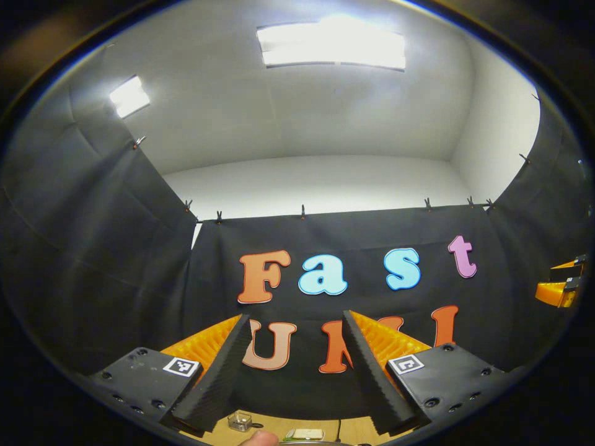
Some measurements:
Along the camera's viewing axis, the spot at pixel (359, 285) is 64.9 centimeters out.
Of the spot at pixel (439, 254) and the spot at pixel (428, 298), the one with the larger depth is the spot at pixel (439, 254).
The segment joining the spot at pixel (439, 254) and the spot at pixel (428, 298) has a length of 21.5 centimeters.
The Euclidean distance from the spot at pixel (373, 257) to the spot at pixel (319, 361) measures 47.5 centimeters.
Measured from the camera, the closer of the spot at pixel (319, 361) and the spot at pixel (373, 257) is the spot at pixel (319, 361).
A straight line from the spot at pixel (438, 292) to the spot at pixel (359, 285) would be 32.2 centimeters long.
